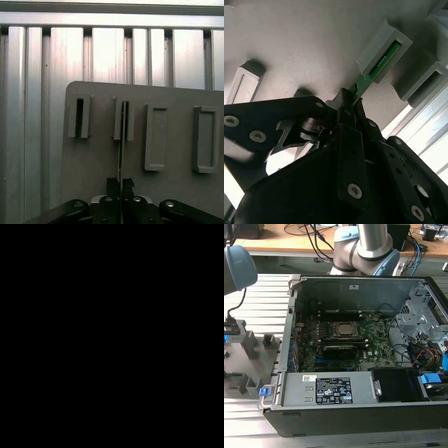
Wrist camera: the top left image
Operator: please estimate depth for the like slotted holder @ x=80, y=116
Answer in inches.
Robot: 6.2 inches
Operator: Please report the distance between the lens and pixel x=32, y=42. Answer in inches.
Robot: 6.9 inches
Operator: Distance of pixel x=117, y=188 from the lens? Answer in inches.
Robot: 5.4 inches
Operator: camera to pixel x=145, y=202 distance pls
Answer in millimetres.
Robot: 111 millimetres
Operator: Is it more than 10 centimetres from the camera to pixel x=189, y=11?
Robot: yes
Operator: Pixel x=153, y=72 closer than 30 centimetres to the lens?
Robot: yes
